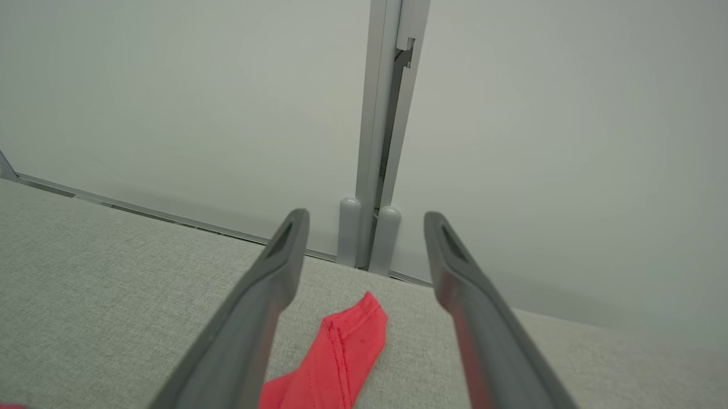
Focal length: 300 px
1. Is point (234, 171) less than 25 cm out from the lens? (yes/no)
No
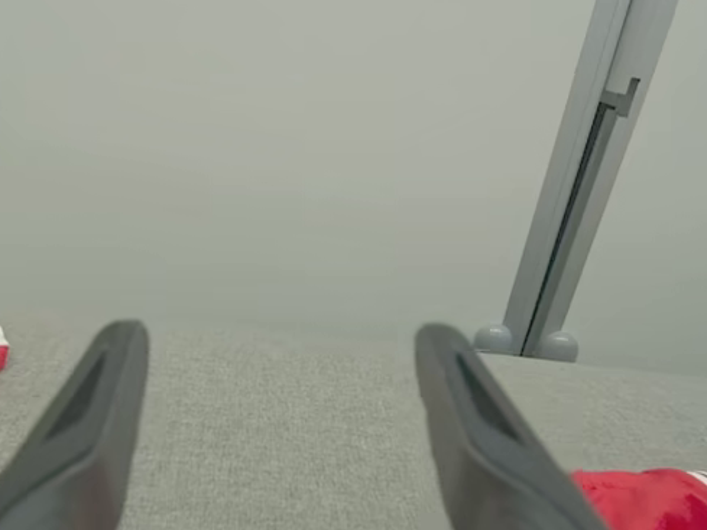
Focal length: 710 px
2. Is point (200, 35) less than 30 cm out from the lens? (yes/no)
No
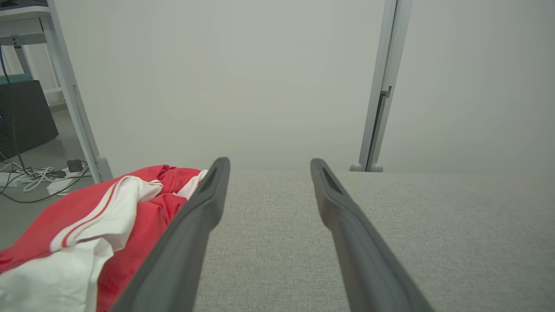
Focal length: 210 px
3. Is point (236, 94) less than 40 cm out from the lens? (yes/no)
No
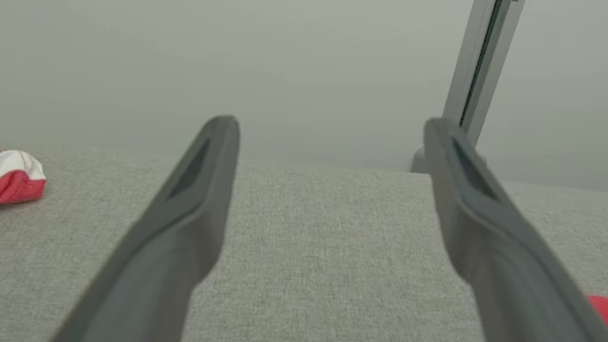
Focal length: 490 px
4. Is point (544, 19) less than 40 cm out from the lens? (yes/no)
No
